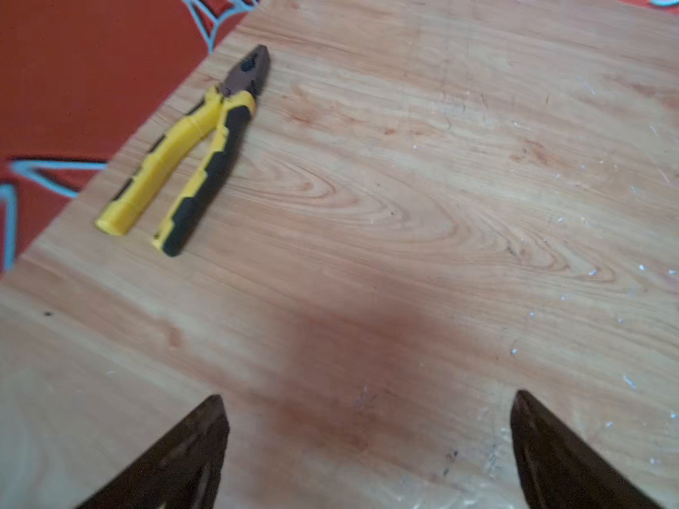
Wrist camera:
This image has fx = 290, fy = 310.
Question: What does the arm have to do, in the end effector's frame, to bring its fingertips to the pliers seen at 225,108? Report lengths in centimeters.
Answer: Left: 9.6 cm, then up: 7.8 cm, then forward: 16.4 cm.

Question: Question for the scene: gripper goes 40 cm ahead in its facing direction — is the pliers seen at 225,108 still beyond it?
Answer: Nope.

